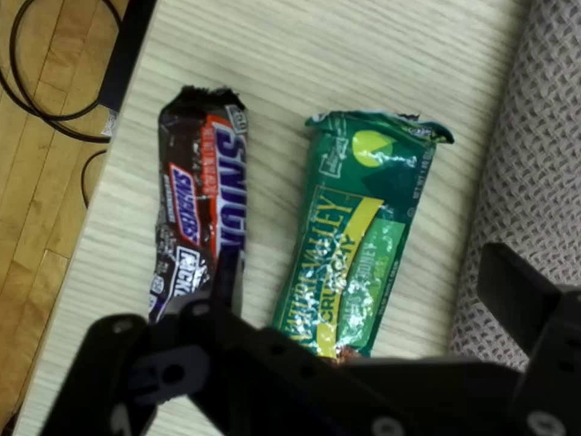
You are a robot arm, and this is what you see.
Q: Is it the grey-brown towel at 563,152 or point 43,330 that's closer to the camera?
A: The grey-brown towel at 563,152
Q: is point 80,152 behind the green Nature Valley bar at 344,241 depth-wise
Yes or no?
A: Yes
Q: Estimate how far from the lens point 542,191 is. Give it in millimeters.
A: 164 mm
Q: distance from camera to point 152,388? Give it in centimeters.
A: 10.3 cm
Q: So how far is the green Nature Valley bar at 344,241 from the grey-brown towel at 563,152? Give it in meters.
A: 0.084 m
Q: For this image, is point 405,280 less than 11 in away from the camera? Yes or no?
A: Yes
